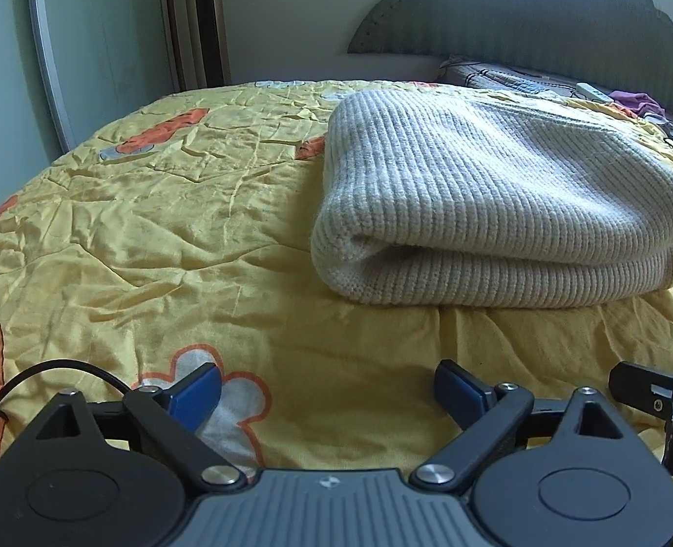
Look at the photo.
Need to know if the spot at pixel (198, 83) is further from the camera than the spot at pixel (189, 25). Yep.
What is the Euclidean distance between the spot at pixel (189, 25) and the spot at pixel (570, 83)? Round it. Roughly 59 inches.
From this vantage point, how far off is the spot at pixel (173, 233)? Round it. Roughly 9 inches.
Compare the depth of the spot at pixel (568, 86) and the spot at pixel (369, 45); which is closer to the camera? The spot at pixel (568, 86).
The spot at pixel (192, 23) is how far from the camera? Round it. Roughly 40 inches.
So how far away from us is the spot at pixel (570, 83) in this picture? Round it. Roughly 44 inches.
